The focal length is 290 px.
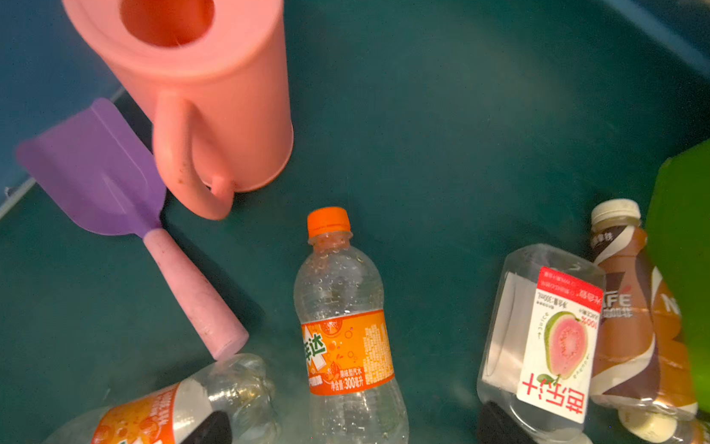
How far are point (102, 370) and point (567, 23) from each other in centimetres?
54.1

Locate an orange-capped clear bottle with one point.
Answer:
[348,356]

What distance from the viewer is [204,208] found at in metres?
0.170

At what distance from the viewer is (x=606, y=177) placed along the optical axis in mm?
307

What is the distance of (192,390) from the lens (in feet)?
0.504

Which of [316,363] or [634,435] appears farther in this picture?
[634,435]

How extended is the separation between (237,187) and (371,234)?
0.114 metres

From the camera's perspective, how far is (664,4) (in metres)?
0.348

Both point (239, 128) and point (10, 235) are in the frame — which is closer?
point (239, 128)

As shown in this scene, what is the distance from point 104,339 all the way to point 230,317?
98mm

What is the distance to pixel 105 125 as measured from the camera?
222mm

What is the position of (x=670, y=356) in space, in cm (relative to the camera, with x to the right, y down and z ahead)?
(21.7, 8.6, 19.3)

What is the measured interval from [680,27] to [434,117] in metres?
0.305

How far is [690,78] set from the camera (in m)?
0.366

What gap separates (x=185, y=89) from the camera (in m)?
0.138

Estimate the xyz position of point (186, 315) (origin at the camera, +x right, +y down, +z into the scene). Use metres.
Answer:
(-0.116, 0.060, 0.189)

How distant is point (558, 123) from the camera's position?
31.6 cm

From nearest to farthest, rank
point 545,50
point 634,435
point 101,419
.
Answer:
point 101,419
point 634,435
point 545,50
